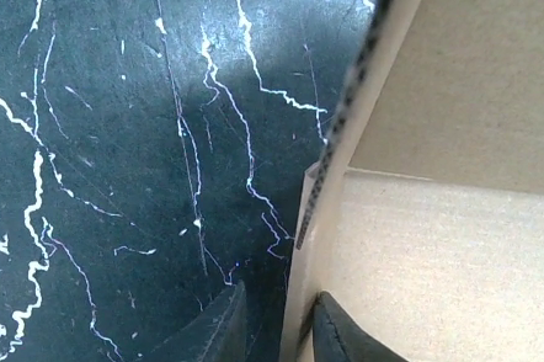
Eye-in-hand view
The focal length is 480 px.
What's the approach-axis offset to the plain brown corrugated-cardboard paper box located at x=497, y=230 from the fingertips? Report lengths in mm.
It's 18 millimeters.
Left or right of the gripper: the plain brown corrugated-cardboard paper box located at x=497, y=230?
Hmm, right.
